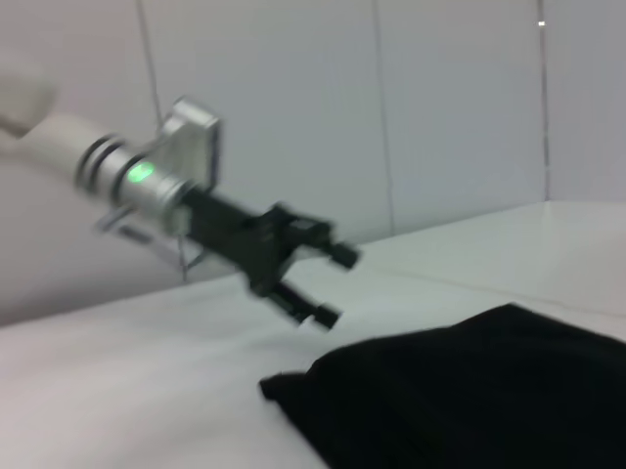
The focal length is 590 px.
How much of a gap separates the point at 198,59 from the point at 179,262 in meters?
0.303

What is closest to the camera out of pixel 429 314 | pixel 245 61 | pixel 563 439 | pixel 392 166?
pixel 563 439

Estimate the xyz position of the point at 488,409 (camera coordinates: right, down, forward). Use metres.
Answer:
(0.110, 0.113, 0.388)

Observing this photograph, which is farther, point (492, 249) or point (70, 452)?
point (492, 249)

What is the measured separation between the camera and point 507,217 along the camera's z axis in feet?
3.785

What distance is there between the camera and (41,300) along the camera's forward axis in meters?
0.803

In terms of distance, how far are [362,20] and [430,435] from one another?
2.657 ft

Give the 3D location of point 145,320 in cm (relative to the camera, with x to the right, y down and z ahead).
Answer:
(-20.3, 10.0, 69.6)

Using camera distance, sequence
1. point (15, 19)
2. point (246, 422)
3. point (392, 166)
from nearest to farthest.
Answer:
point (246, 422) → point (15, 19) → point (392, 166)

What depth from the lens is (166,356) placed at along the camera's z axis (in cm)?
57.1

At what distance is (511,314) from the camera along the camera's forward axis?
1.884 feet

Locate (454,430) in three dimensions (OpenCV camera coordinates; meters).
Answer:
(0.083, 0.120, 0.367)

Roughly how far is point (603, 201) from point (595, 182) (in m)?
0.042

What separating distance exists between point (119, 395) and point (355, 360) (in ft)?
0.641

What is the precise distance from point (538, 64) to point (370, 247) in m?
0.564

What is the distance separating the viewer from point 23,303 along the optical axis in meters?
0.793

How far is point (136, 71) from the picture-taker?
2.747 ft

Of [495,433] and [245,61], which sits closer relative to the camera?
[495,433]

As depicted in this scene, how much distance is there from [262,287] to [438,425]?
0.589ft

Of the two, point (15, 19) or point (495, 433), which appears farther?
point (15, 19)

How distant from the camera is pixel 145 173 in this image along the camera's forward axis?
0.493m

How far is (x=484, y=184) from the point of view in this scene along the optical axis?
1194 mm

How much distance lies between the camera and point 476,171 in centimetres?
117.9
